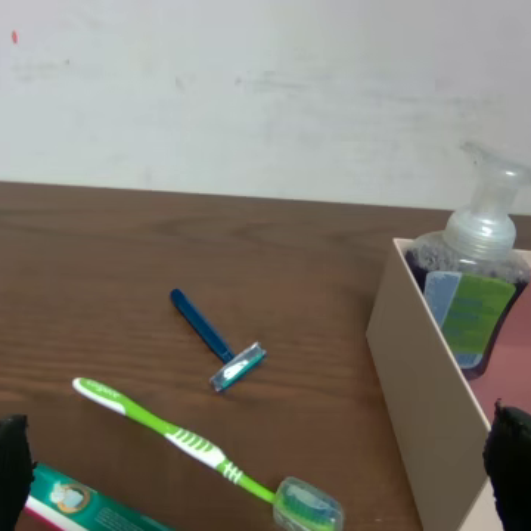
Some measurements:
- To widen the gap between the green-and-white toothbrush at x=307, y=509 and the blue ribbed handle at x=205, y=331, which way in the picture should the green-and-white toothbrush at x=307, y=509 be slid, left or right?
= right
- Plotting raw top-origin pixel (x, y) centers on a standard y-up chart, which point sits nearer the chart's bottom, the green-and-white toothbrush at x=307, y=509 or the bottle at x=471, y=272?
= the bottle
- To push the blue ribbed handle at x=205, y=331 away from the green-and-white toothbrush at x=307, y=509, which side of the blue ribbed handle at x=205, y=331 does my hand go on, left or right, from the camera's view?
= right
